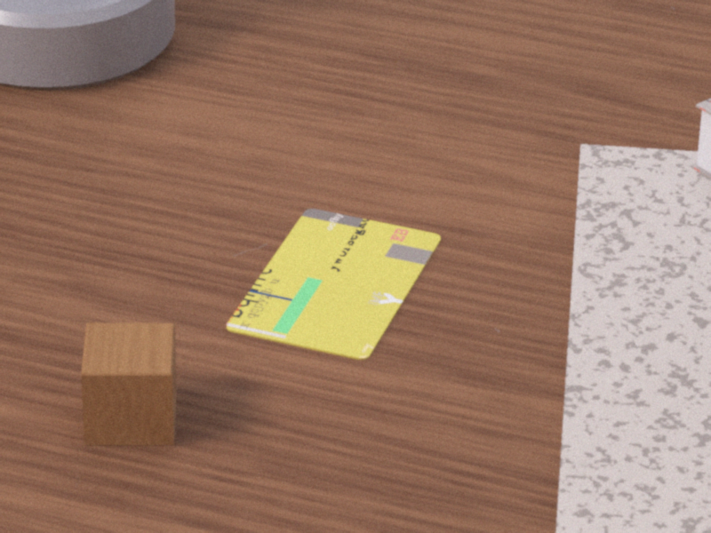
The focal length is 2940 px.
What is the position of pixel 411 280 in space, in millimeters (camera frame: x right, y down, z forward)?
(20, 5, 1074)

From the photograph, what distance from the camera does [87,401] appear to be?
97.8 centimetres

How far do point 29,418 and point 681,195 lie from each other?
27.6 centimetres

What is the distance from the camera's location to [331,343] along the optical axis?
3.410 ft

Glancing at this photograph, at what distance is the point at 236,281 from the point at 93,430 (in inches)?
4.35

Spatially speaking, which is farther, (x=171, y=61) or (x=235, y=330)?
(x=171, y=61)

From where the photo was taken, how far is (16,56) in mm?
1173

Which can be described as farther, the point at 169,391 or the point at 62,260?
the point at 62,260

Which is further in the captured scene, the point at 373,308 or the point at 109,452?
the point at 373,308

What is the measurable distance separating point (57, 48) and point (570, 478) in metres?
0.32

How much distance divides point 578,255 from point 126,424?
19.8cm

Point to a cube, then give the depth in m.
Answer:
[129, 384], 0.974 m

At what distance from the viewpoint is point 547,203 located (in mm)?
1120

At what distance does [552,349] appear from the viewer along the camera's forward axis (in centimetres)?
104.0

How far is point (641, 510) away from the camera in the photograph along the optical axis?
0.96 metres

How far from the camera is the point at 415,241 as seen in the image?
3.594ft

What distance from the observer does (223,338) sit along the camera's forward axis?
1042 millimetres

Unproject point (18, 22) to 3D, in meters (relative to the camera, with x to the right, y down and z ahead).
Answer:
(-0.134, -0.097, 1.166)
